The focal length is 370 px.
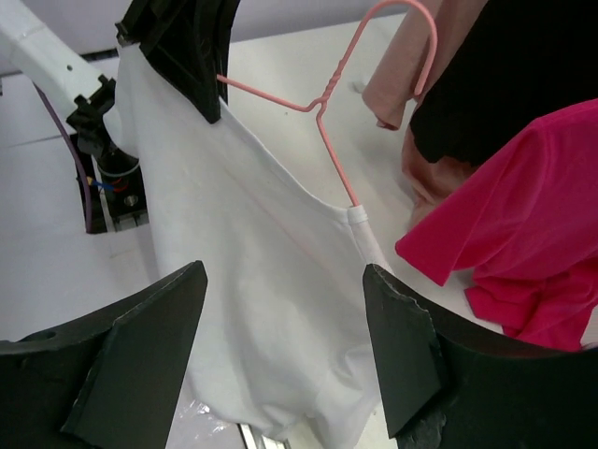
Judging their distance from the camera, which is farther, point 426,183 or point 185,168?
point 426,183

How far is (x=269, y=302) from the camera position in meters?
0.393

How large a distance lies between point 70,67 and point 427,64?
43.0 centimetres

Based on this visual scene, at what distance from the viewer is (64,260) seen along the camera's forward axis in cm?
50.8

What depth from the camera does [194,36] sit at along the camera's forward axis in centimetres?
28.1

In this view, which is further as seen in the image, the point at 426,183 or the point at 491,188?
the point at 426,183

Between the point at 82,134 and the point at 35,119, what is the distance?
0.251 meters

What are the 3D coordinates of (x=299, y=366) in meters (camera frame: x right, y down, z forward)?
(0.000, 0.142, 0.381)

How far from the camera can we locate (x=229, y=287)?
0.405 meters

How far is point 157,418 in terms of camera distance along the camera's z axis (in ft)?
0.328

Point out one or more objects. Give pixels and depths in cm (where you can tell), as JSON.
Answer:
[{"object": "collar", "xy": [360, 217], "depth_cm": 28.3}, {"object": "hook", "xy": [434, 38]}, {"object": "t-shirt", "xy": [252, 309], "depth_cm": 39.9}]

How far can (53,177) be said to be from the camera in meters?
0.582

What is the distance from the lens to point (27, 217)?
0.540 meters

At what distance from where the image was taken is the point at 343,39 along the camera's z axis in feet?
2.776

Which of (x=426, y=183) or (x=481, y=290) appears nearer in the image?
(x=481, y=290)

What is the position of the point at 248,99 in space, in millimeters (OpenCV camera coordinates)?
(-100, -253, 710)

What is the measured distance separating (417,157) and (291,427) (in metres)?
0.403

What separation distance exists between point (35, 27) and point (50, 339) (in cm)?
51.2
